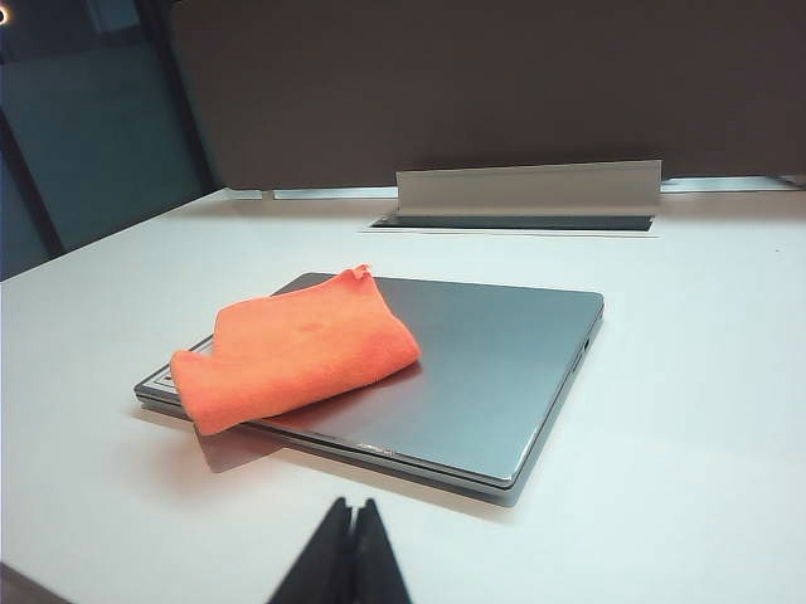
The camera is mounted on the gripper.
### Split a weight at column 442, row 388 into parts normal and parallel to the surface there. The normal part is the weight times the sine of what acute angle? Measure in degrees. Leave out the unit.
89

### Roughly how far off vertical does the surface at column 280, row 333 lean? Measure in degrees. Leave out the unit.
87

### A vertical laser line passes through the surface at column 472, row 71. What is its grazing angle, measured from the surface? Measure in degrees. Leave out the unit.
3

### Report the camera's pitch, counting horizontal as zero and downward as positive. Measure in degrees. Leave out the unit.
25

